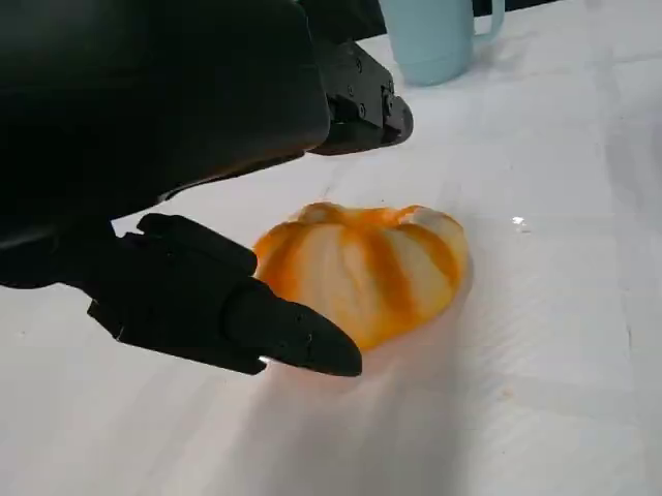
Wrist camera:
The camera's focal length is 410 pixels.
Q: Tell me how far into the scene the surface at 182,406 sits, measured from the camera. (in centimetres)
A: 19.5 cm
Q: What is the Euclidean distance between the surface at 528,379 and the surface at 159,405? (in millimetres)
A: 169 mm
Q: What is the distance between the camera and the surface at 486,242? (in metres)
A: 0.208 m
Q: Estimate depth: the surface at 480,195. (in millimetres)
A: 237 mm
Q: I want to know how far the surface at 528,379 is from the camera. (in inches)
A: 5.9 in
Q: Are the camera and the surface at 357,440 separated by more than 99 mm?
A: yes
